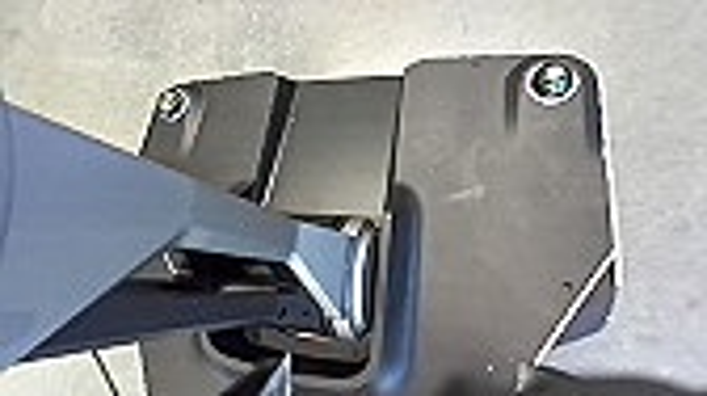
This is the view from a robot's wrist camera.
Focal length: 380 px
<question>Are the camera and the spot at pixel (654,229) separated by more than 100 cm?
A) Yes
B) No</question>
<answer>B</answer>
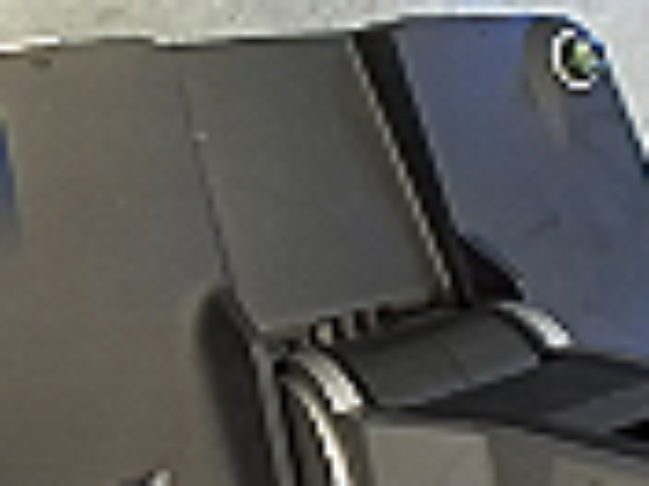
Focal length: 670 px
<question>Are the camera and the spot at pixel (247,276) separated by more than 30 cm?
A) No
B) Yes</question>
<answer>B</answer>
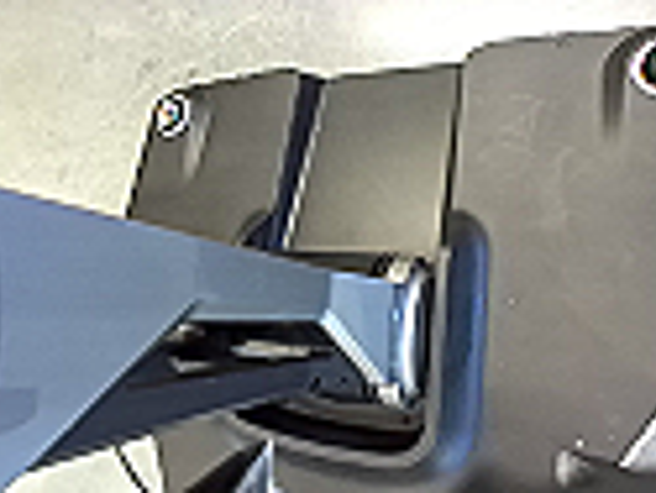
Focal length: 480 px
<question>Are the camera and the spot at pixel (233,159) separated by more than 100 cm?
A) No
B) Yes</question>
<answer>A</answer>
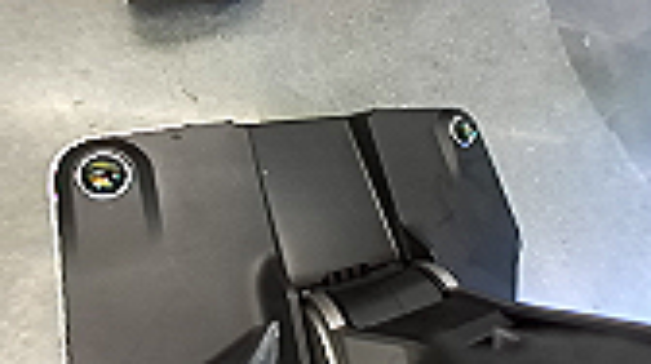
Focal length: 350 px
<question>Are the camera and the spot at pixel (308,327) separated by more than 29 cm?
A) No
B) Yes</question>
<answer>B</answer>
